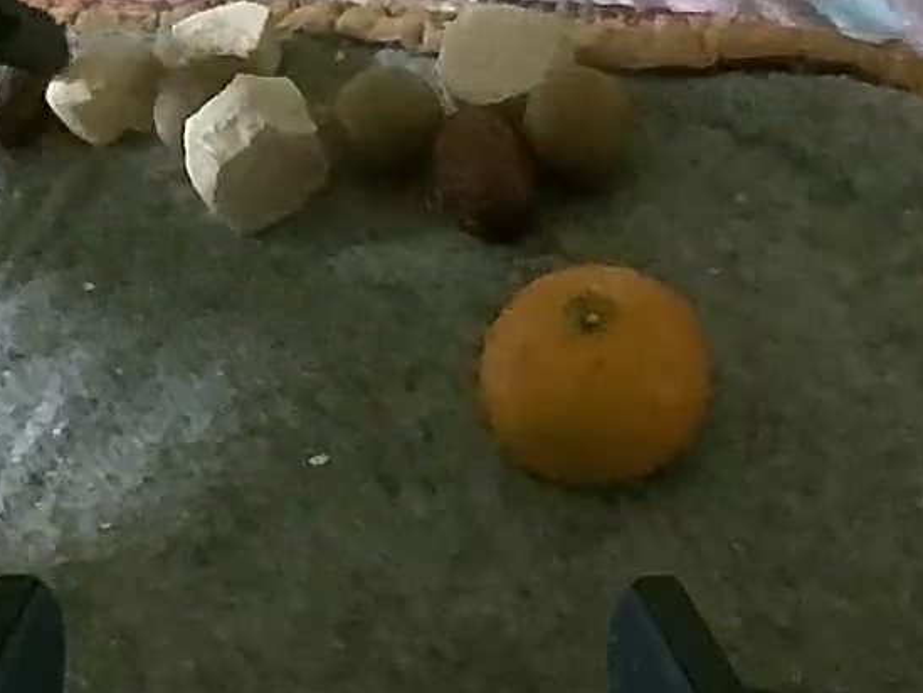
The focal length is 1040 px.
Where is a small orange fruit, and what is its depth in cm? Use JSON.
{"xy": [595, 379], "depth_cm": 13.8}
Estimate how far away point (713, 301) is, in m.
0.168
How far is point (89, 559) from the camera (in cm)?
17.0
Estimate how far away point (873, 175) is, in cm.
16.9
